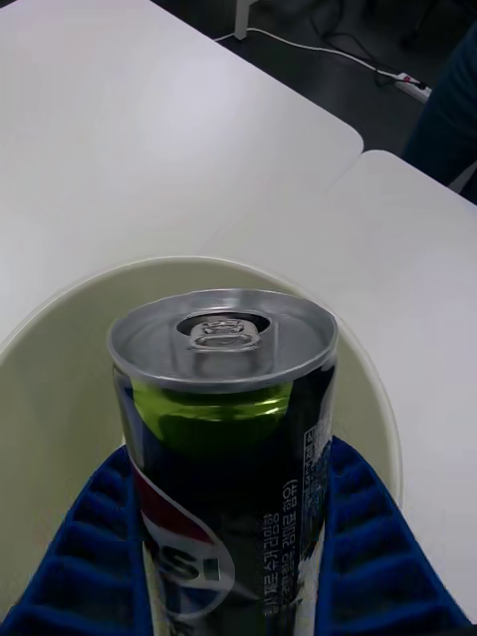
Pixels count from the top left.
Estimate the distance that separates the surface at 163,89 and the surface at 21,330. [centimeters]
about 53 centimetres
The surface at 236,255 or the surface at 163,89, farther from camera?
the surface at 163,89
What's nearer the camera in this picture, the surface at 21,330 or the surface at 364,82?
the surface at 21,330
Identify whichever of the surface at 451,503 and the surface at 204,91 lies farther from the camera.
the surface at 204,91
